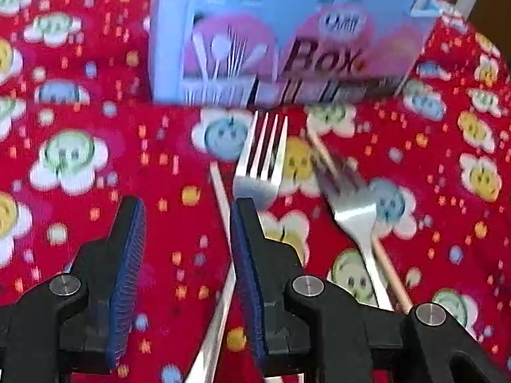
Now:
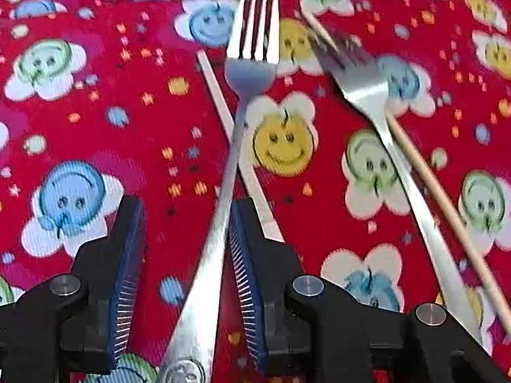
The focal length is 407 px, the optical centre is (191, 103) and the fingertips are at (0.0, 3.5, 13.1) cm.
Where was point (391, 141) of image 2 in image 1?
[372, 263]
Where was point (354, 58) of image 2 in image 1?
[348, 182]
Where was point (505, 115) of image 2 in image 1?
[479, 236]
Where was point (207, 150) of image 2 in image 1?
[212, 259]
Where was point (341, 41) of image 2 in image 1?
[339, 163]
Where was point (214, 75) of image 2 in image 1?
[223, 188]
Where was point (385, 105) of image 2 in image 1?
[371, 228]
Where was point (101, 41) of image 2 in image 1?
[123, 141]
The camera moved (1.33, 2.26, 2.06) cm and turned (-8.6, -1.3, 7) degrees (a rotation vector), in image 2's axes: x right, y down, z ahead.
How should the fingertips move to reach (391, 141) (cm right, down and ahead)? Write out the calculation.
Same point in image 1: (372, 263)
Lens distortion: too large to triangulate
Estimated depth ≈ 15.6 cm
Right of the camera ≈ 8.4 cm
Down from the camera ≈ 1.6 cm
Offset = (right, down, depth) − fingertips = (8.4, 1.6, 15.6) − (0.0, 3.5, 13.1) = (8.4, -1.9, 2.5) cm
If I closed now, would that point be between the fingertips? no
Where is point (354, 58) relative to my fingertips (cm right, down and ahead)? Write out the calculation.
Same point in image 1: (348, 182)
Lens distortion: too large to triangulate
Estimated depth ≈ 17.9 cm
Right of the camera ≈ 7.7 cm
Down from the camera ≈ -2.1 cm
Offset = (right, down, depth) − fingertips = (7.7, -2.1, 17.9) − (0.0, 3.5, 13.1) = (7.7, -5.6, 4.8) cm
If I closed now, would that point be between the fingertips? no
